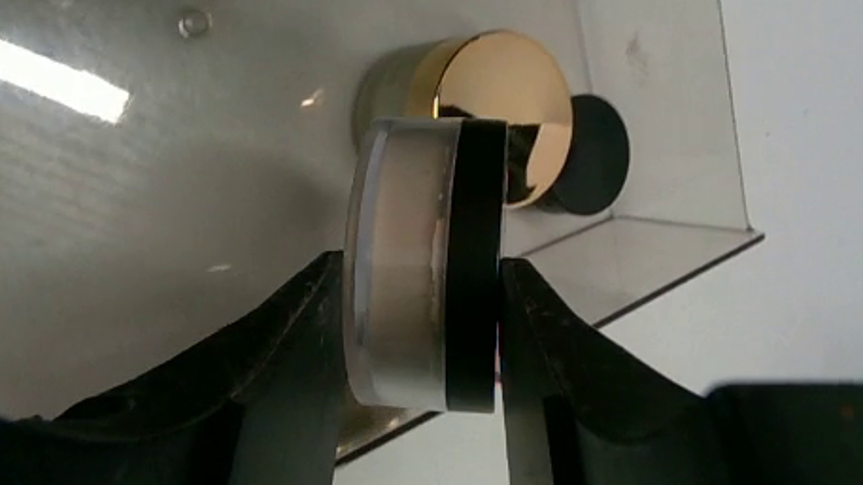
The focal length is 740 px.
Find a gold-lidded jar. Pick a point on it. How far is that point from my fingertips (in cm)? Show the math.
Where the fingertips would meet: at (425, 271), depth ≈ 14.9 cm
Gold-lidded jar: at (495, 72), depth ≈ 22.4 cm
Ahead = object depth - fingertip depth = 22.4 - 14.9 = 7.5 cm
Right of the fingertips ≈ 1.8 cm
Down from the fingertips ≈ -5.2 cm
Total distance = √(ahead² + right² + down²) = √(7.5² + 1.8² + (-5.2)²) = 9.3 cm
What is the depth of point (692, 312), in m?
0.357
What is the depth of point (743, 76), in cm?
38.1
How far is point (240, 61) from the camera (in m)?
0.229
